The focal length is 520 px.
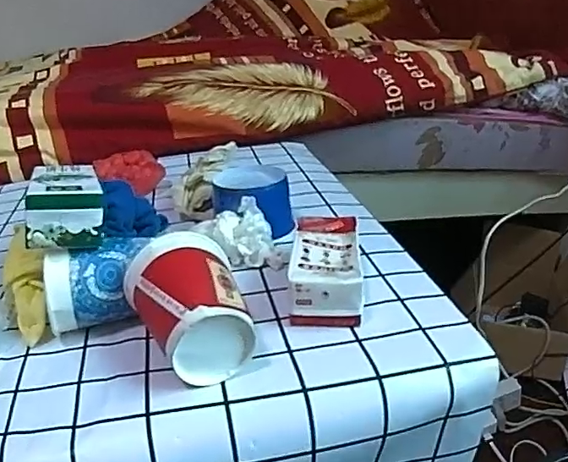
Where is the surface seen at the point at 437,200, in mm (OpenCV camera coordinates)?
(288, -62, 954)

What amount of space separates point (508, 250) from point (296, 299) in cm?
91.3

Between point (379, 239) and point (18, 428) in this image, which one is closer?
point (18, 428)

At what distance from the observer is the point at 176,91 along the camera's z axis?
773 millimetres

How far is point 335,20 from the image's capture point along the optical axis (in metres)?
1.490

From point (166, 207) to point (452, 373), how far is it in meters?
0.363

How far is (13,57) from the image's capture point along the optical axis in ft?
6.205

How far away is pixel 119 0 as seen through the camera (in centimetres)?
194.1

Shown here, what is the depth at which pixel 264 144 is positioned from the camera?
789 millimetres

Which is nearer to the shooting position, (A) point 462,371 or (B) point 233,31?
(A) point 462,371

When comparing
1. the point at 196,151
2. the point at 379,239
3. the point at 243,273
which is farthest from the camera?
the point at 196,151

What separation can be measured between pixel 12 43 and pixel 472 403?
2.220 m

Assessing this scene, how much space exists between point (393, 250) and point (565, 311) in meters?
0.715

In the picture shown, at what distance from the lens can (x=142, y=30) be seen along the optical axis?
6.582 feet

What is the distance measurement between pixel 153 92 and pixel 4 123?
9.26 inches

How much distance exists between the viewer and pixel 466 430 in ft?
1.030

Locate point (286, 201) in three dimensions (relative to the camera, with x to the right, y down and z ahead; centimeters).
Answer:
(0.2, -2.7, 47.3)

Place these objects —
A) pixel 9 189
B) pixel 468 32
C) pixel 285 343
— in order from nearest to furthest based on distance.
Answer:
pixel 285 343 → pixel 9 189 → pixel 468 32

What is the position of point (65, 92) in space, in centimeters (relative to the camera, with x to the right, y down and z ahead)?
(-34.9, -23.3, 76.3)

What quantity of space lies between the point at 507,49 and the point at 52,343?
1.159m

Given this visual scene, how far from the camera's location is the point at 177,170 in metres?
0.667

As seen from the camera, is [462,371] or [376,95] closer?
[462,371]

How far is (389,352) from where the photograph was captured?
31.5 cm
